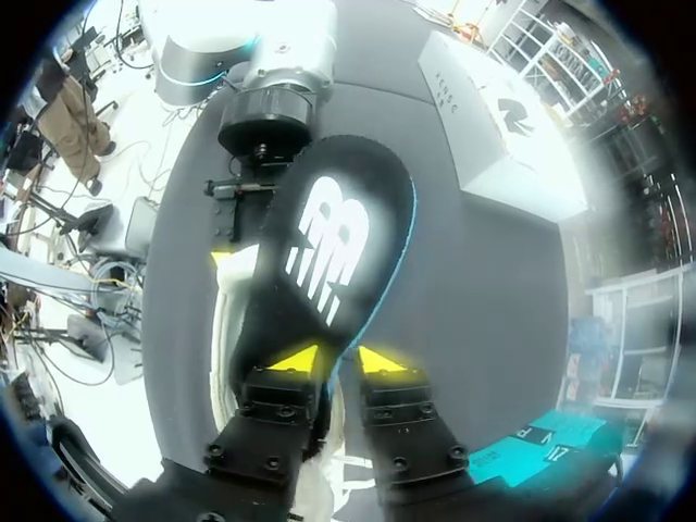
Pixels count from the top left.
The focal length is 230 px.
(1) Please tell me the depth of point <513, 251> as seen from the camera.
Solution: 27.8 cm.
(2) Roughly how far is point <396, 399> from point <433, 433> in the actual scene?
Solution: 2.0 cm.
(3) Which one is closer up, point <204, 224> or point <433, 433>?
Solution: Point <433, 433>.
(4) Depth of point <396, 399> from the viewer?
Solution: 7.2 cm.
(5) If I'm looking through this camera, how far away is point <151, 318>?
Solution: 19.2 cm.
